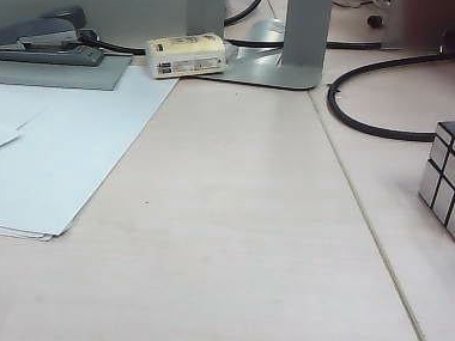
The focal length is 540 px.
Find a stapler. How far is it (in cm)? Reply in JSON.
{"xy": [47, 38], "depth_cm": 59.4}
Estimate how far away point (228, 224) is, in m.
0.36
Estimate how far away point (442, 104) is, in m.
0.50
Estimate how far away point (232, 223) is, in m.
0.36
